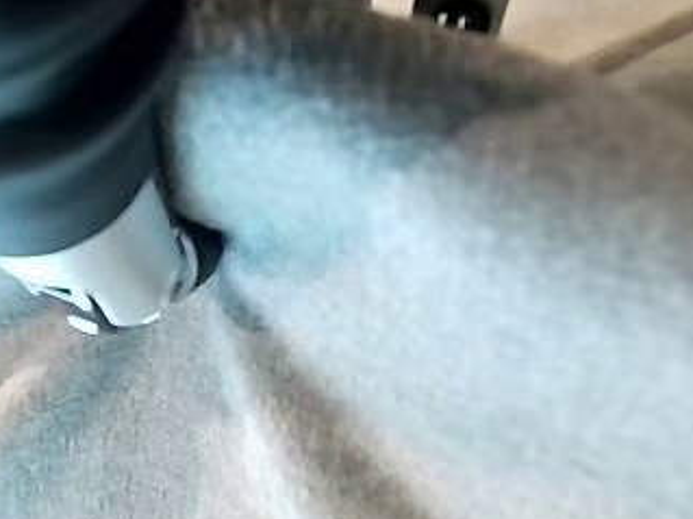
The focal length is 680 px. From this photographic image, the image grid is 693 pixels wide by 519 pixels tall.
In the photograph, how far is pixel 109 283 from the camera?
10.2 centimetres

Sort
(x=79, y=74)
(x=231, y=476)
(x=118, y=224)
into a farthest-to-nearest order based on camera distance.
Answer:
(x=231, y=476)
(x=118, y=224)
(x=79, y=74)

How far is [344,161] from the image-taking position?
87 millimetres

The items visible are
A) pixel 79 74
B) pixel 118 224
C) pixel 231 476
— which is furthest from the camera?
pixel 231 476

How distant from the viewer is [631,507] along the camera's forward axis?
10.7 cm

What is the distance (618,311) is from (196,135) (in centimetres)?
5.8

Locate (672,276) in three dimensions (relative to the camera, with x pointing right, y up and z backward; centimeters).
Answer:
(3.9, -0.2, -9.6)

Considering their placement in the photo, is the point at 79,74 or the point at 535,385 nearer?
the point at 79,74

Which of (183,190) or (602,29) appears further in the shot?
(602,29)

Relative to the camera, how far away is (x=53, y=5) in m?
0.059

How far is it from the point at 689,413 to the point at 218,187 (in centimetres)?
6.7

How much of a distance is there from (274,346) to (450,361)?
2.8cm

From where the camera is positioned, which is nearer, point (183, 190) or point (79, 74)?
point (79, 74)

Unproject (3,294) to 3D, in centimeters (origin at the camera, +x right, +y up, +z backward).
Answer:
(-6.4, -0.7, -12.0)

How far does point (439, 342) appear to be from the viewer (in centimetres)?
10.6

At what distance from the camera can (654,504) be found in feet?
0.346

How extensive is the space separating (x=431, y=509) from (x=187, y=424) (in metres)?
0.043

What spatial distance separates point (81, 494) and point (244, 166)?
0.077 meters

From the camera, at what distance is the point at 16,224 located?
83mm

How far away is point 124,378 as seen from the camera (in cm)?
12.5

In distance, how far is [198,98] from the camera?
86mm

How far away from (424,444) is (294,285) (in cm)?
3.3

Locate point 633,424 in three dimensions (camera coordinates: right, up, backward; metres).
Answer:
(0.036, -0.021, -0.102)
